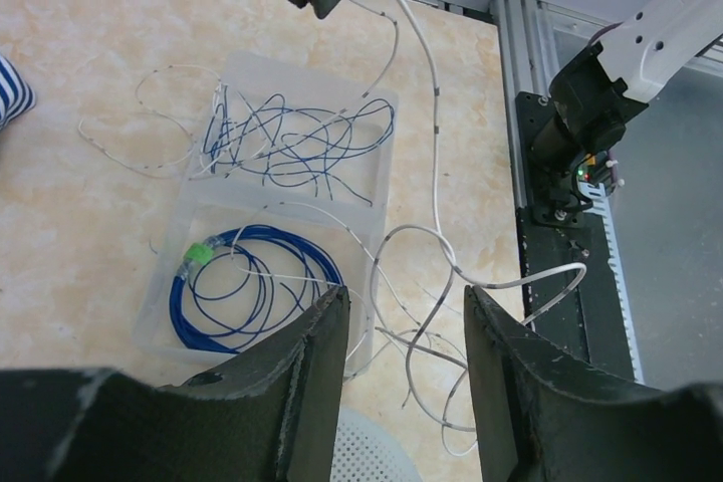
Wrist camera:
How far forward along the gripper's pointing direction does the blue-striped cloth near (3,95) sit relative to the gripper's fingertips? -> About 24.8 cm.
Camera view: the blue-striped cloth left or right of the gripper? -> Left.
